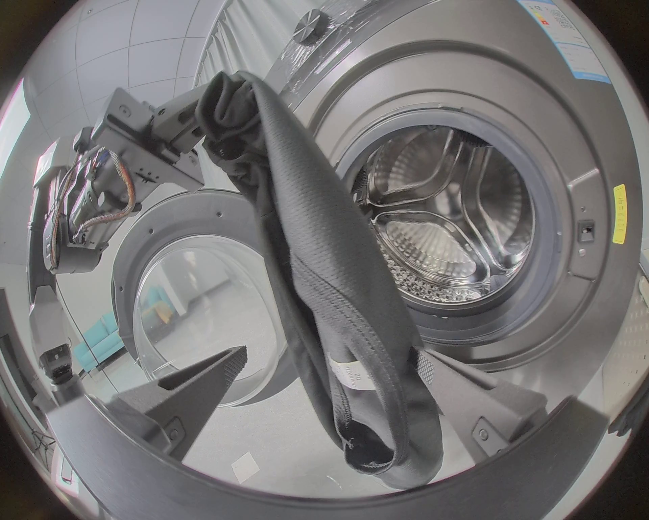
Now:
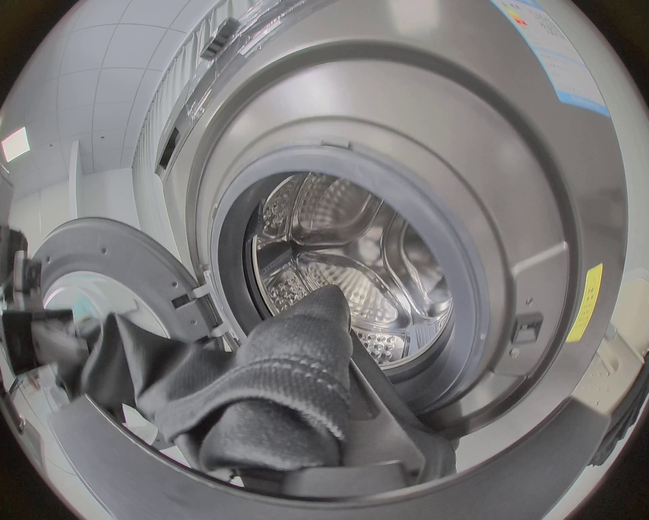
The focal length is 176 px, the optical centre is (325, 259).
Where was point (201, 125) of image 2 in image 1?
[314, 99]
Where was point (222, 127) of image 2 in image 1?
[336, 97]
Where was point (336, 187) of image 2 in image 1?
[406, 151]
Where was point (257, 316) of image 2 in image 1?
hidden
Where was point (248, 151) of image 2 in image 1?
[369, 114]
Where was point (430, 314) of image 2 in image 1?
[506, 265]
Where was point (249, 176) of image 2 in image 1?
[375, 132]
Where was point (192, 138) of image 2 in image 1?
[303, 110]
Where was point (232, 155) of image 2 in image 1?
[351, 119]
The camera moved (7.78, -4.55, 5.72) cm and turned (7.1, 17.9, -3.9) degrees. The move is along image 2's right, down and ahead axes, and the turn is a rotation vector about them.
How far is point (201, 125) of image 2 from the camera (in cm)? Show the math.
Same point in image 1: (314, 99)
Lens distortion: too large to triangulate
Estimated depth ≈ 14.7 cm
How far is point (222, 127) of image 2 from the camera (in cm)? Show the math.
Same point in image 1: (336, 97)
Lens distortion: too large to triangulate
Estimated depth ≈ 14.2 cm
